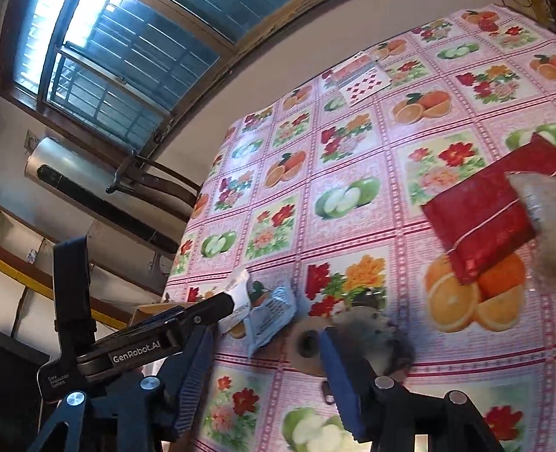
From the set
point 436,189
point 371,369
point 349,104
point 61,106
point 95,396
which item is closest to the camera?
point 371,369

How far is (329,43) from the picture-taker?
3.279 feet

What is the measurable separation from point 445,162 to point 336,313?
19.1 centimetres

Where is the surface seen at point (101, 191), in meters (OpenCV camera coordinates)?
(-1.298, -0.302, 1.643)

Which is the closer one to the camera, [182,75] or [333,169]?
[333,169]

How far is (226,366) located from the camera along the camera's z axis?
0.946 feet

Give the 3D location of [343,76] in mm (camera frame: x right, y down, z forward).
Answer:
(128, -292, 444)

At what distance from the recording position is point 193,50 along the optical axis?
1.317m

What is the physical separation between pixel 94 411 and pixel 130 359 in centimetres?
8.9

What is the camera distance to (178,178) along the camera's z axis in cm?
156.8

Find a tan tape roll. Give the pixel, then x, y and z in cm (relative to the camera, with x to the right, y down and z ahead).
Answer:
(300,342), at (1.3, 6.3, 13.4)

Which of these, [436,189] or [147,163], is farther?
[147,163]

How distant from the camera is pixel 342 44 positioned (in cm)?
99.1

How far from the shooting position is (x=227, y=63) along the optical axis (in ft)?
4.142

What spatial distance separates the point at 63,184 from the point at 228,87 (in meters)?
1.358

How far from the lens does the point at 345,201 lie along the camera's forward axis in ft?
0.985

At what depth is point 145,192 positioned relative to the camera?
1.293 meters

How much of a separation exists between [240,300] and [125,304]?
2.113m
